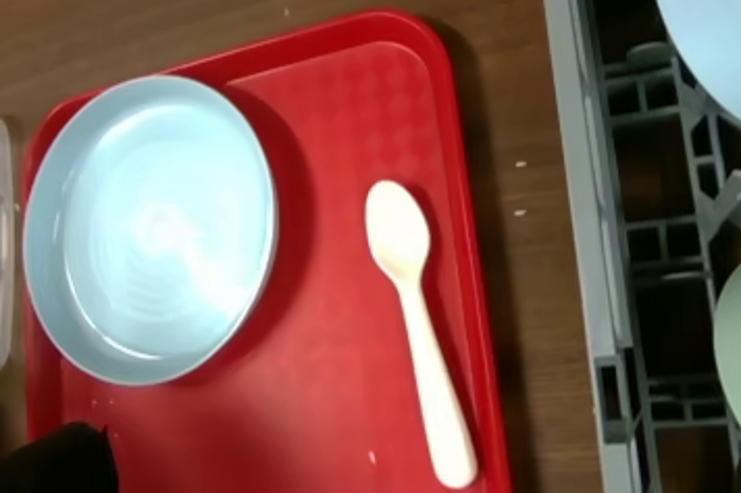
Query: Splitting the image down the middle and listing items per half, on which half's list, left or right, does the dishwasher rack at pixel (x=594, y=254) appear?
Result: right
Query: Which half of the photo could be discarded by mistake without losing the part of the dishwasher rack at pixel (x=594, y=254), left or right?
Result: left
